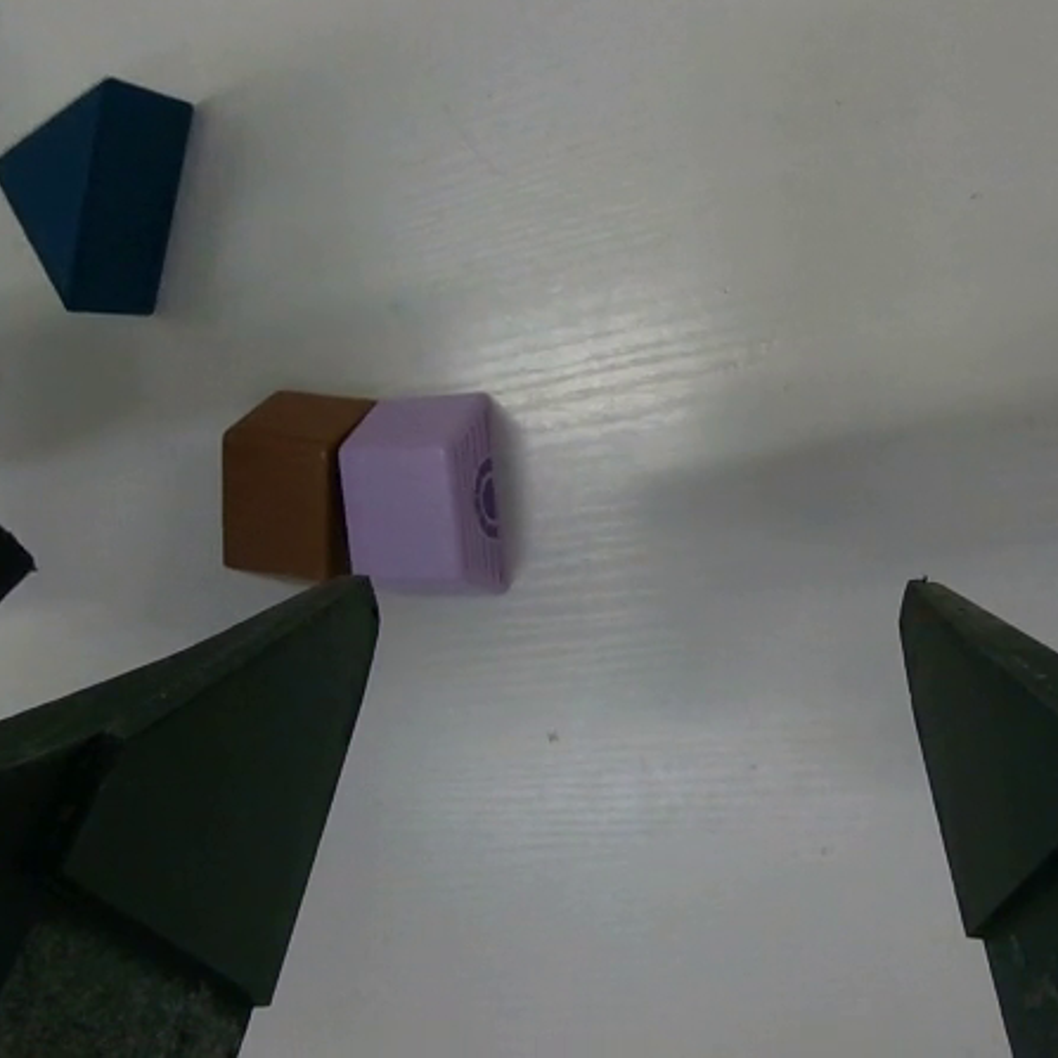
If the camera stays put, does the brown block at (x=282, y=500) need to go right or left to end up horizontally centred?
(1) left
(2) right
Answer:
2
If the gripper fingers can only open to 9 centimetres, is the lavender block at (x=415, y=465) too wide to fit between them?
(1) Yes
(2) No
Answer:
2
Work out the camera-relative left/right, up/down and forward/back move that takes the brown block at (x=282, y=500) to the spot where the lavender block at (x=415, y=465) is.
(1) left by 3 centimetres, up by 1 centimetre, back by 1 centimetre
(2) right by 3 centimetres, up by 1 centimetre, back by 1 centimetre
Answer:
2
